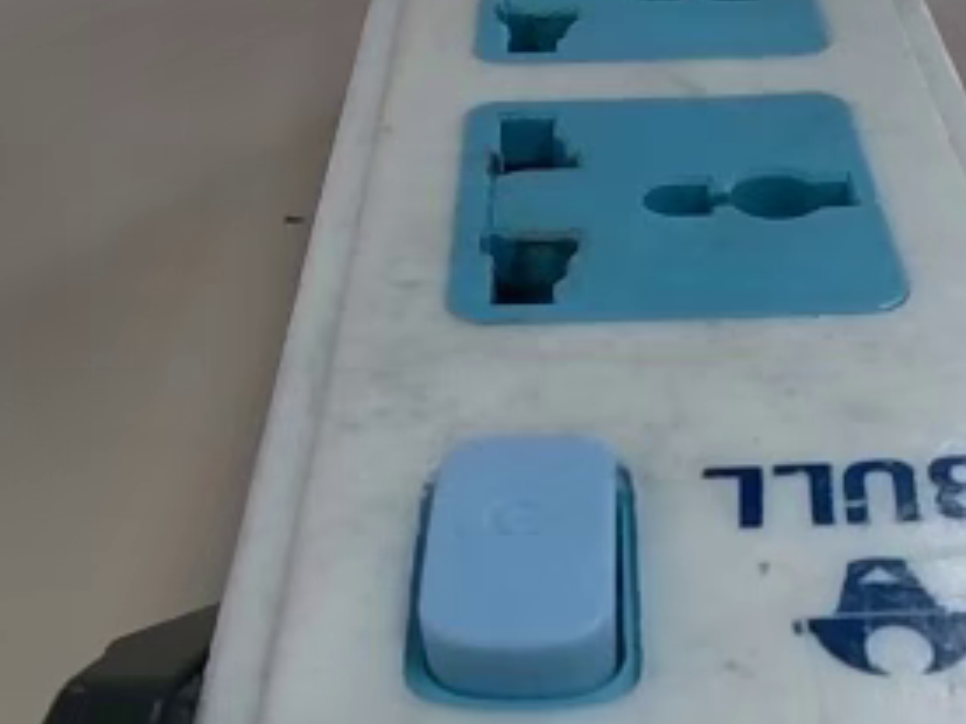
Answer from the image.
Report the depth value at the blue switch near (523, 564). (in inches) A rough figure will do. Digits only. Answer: 3
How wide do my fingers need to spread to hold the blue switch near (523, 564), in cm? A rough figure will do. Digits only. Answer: 1
